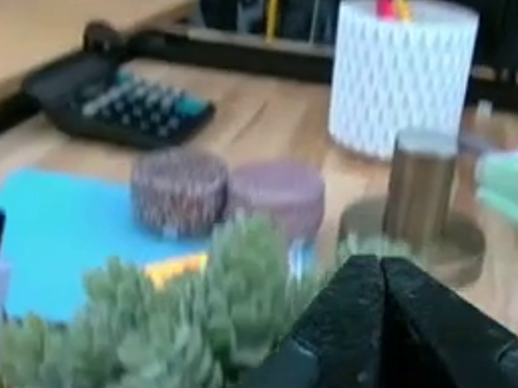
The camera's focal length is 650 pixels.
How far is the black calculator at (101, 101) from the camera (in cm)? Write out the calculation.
Real size ≈ 15.1 cm
Opposite edges: (36, 73), (188, 140)
Size in the image = √((188 − 36)² + (140 − 73)²) = 166 px
Depth = focal length × real size ÷ size in the image = 650 × 15.1 ÷ 166 = 59.1 cm
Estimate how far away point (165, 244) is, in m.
0.404
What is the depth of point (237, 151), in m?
0.561
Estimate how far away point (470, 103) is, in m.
0.724
